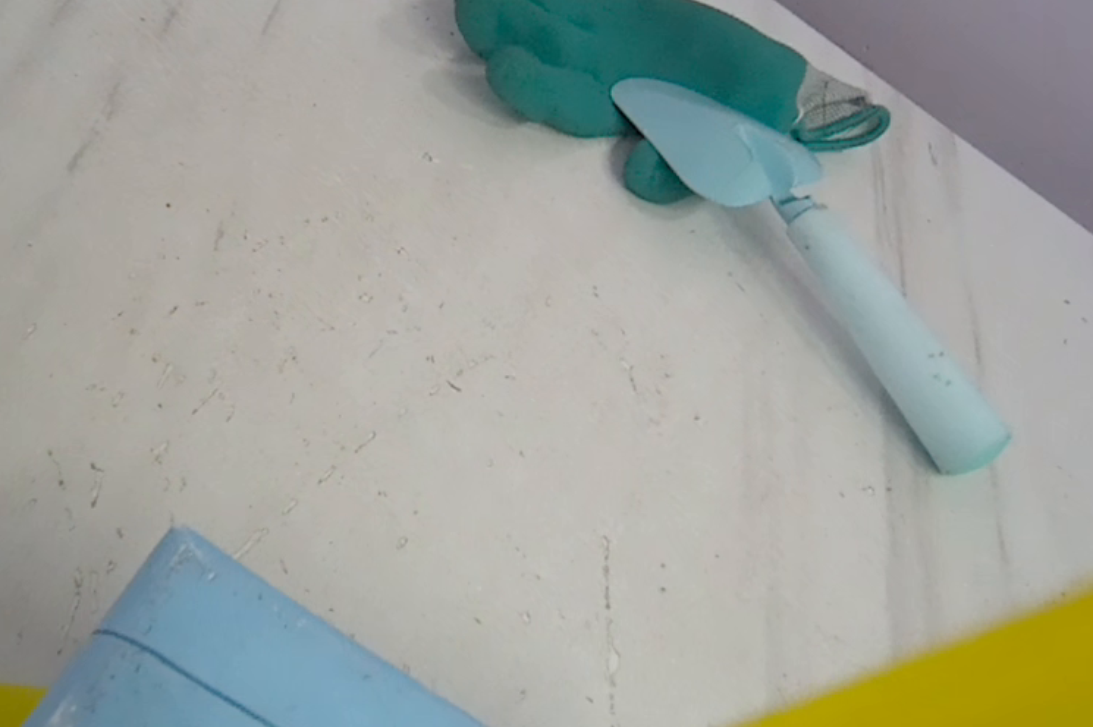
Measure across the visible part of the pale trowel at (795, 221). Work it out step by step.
True size ≈ 18.4 cm
Edge pixels: (672, 83), (1000, 451)
Size in pixels = √((1000 − 672)² + (451 − 83)²) = 493 px
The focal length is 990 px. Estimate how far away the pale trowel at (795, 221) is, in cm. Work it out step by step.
Depth = focal length × true size / size in pixels = 990 × 18.4 / 493 = 36.9 cm
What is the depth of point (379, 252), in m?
0.341
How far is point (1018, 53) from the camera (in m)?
0.531
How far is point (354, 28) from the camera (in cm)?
40.9
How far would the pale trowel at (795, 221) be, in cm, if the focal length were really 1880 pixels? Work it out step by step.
Depth = focal length × true size / size in pixels = 1880 × 18.4 / 493 = 70.2 cm
